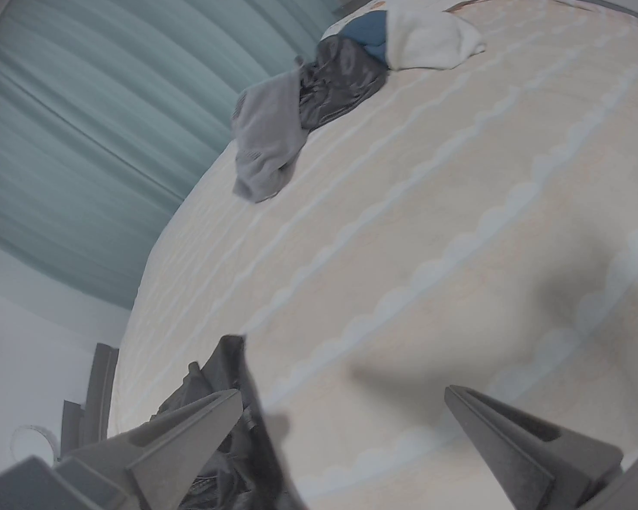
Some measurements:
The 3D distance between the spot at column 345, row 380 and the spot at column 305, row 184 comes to 9.1 inches.
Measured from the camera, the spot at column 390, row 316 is 5.2 inches away.
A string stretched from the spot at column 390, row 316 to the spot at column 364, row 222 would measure 3.3 inches.
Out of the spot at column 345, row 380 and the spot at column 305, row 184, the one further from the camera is the spot at column 305, row 184.
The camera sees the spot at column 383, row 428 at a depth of 3.9 inches.
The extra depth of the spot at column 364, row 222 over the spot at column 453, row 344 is 3.3 inches.
